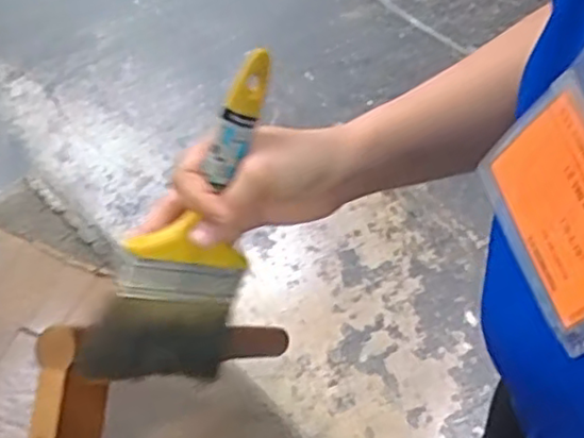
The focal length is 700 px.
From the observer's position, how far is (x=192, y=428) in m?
1.082

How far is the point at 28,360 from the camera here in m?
1.125

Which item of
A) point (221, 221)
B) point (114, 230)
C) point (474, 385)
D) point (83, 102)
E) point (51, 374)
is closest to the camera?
point (221, 221)

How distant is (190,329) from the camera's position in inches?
19.49

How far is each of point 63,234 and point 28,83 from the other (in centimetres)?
88.7

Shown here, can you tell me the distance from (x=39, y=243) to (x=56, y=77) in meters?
0.879

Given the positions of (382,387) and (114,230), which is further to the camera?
(114,230)

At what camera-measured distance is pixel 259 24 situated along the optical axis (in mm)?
1911

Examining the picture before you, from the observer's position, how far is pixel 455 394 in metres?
1.441

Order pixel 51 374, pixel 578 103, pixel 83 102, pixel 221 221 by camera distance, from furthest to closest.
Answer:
pixel 83 102 > pixel 51 374 > pixel 221 221 > pixel 578 103

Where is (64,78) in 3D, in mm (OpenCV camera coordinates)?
(-639, -396, 1963)

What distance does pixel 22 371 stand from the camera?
1.126 metres

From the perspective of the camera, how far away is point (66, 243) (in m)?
1.241

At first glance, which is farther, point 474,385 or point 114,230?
point 114,230

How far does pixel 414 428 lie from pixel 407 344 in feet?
0.584

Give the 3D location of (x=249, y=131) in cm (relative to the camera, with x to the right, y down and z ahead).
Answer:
(-2.8, -5.7, 45.6)

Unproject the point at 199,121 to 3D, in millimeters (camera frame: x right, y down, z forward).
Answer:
(-246, -259, 1855)

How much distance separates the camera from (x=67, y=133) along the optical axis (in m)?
1.885

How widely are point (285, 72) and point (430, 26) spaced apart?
17.45 inches

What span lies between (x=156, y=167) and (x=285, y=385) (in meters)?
0.675

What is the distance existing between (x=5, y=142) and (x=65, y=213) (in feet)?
2.360

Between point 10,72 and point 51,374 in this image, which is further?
point 10,72

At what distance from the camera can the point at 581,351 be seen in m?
0.286
